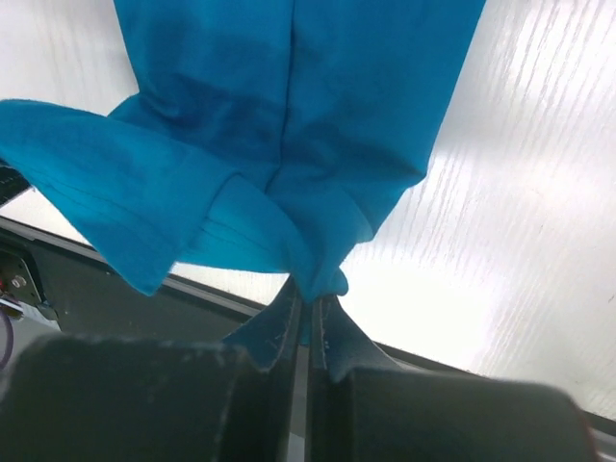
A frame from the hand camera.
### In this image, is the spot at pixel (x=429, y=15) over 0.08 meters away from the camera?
Yes.

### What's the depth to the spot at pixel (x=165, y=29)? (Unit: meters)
0.208

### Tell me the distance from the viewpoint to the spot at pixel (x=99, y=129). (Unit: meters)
0.139

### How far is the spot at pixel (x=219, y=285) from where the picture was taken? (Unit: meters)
0.319

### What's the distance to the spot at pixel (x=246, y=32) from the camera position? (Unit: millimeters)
199

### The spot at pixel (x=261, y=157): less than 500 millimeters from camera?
Yes.

